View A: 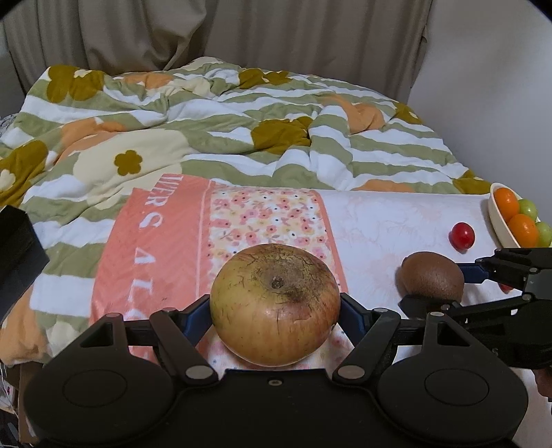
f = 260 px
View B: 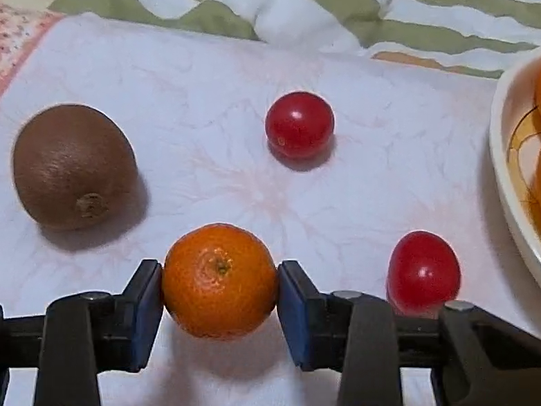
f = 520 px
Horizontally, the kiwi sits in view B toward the left.
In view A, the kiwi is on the right.
